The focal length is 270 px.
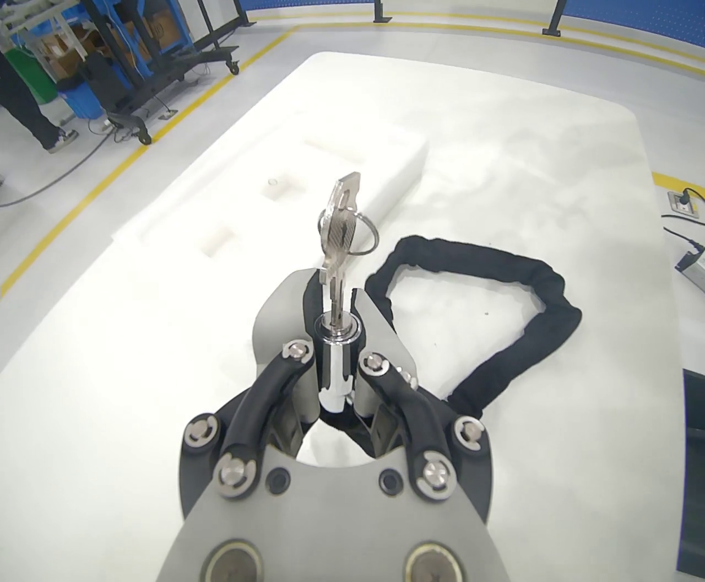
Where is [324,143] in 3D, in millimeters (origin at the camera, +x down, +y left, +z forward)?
(-193, 16, 327)

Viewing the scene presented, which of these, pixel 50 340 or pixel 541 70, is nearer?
pixel 50 340

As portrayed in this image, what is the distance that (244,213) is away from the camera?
0.270m

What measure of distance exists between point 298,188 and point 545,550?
1.217ft

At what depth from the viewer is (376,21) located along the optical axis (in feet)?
7.221

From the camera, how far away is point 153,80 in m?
1.767

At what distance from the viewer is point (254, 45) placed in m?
2.292

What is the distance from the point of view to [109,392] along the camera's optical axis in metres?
0.223

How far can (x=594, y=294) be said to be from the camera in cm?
23.5

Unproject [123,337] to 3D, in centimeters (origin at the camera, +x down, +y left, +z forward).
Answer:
(4.0, 21.0, 25.0)

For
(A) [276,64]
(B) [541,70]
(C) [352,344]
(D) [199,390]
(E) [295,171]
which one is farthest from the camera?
(A) [276,64]

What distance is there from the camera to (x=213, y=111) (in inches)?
68.23

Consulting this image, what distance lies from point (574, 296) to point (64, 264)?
6.006 feet

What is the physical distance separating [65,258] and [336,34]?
2663mm

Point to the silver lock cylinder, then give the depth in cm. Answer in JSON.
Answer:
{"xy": [336, 341], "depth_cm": 9.5}

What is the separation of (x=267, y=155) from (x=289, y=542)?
35.9 cm

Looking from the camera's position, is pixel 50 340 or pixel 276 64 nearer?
pixel 50 340

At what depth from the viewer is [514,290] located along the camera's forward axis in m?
0.242

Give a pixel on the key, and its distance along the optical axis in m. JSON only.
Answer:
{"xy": [341, 220], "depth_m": 0.089}
